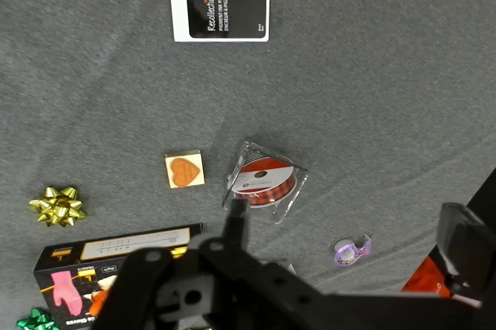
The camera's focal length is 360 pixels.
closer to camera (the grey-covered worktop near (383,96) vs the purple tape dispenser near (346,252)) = The grey-covered worktop
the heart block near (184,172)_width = 52 mm
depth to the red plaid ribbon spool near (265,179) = 506 mm
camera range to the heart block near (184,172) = 530 mm
